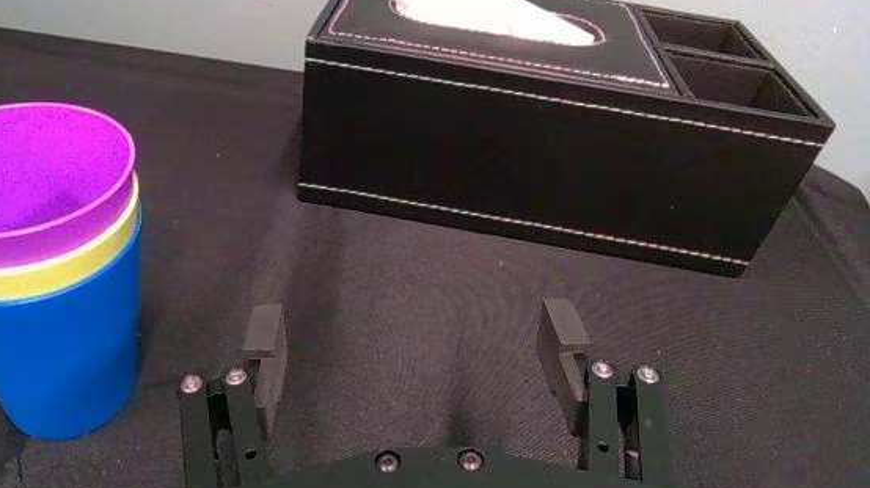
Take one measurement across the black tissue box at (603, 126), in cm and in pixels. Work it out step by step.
Physical size ≈ 23.3 cm
Edge pixels: (305, 75), (811, 162)
Apparent size = sqrt((811 - 305)^2 + (162 - 75)^2) = 513 px
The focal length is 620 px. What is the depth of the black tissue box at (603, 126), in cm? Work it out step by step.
Depth = focal length * physical size / apparent size = 620 * 23.3 / 513 = 28.2 cm
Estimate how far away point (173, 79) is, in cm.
42.7
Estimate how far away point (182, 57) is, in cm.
45.3
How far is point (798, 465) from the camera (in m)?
0.24
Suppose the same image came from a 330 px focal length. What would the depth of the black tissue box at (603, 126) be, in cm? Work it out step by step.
Depth = focal length * physical size / apparent size = 330 * 23.3 / 513 = 15.0 cm
